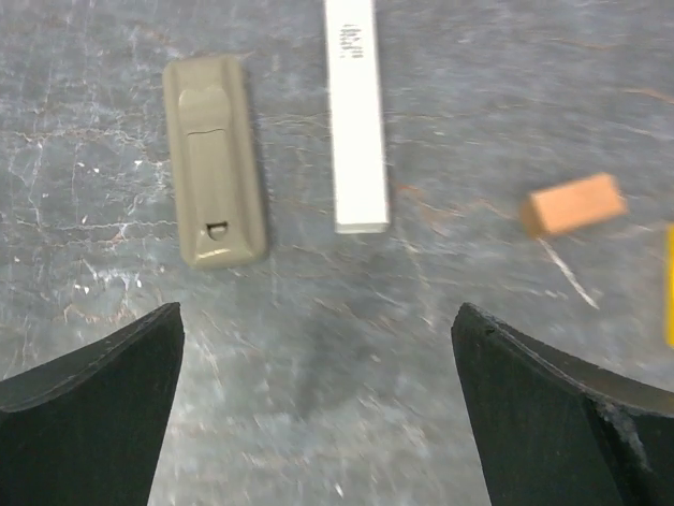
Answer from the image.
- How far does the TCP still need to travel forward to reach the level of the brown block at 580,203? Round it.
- about 4 inches
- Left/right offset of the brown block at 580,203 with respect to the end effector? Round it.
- 6 inches to the right
